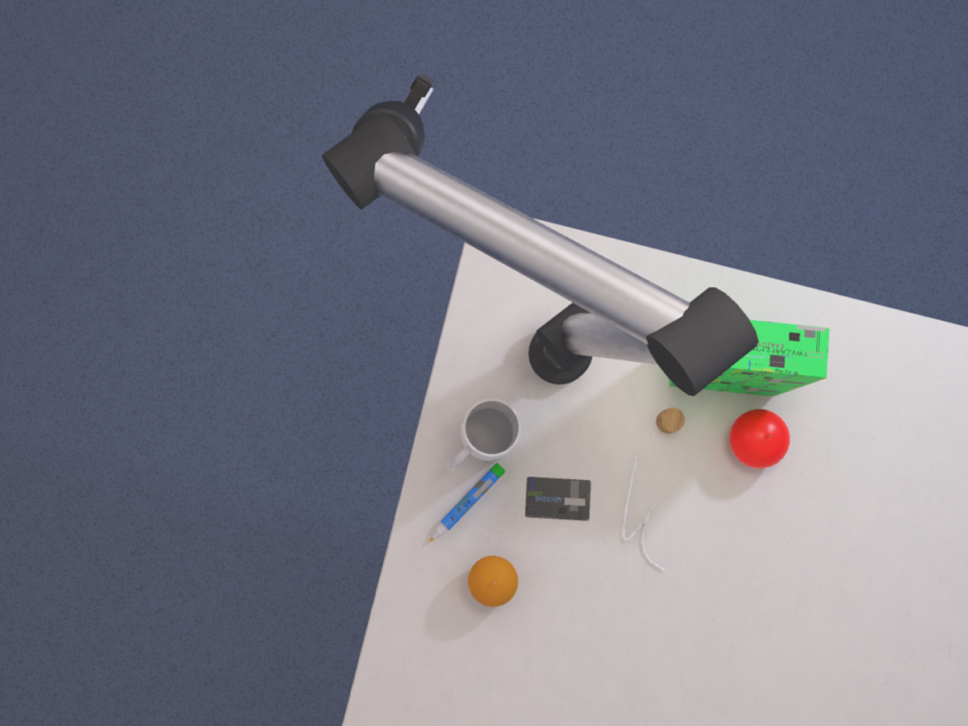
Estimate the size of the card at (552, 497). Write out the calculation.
Actual size: about 8.5 cm
Opposite edges: (526, 496), (590, 500)
Size in pixels = sqrt((590 - 526)^2 + (500 - 496)^2) = 64 px
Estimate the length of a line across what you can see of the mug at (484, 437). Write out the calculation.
Actual size: about 7.2 cm
Opposite edges: (462, 430), (513, 448)
Size in pixels = sqrt((513 - 462)^2 + (448 - 430)^2) = 54 px
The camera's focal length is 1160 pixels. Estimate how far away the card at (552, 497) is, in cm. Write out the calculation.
Distance from the camera = focal length * actual size / size in pixels = 1160 * 8.5 / 64 = 154.1 cm
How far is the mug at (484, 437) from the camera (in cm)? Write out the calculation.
Distance from the camera = focal length * actual size / size in pixels = 1160 * 7.2 / 54 = 154.7 cm
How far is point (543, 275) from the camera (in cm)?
101.0
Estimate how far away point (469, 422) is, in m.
1.54
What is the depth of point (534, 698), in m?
1.50
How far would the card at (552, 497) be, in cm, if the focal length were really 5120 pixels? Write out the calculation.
Distance from the camera = focal length * actual size / size in pixels = 5120 * 8.5 / 64 = 680.0 cm
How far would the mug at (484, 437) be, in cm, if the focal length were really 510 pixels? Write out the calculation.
Distance from the camera = focal length * actual size / size in pixels = 510 * 7.2 / 54 = 68.0 cm
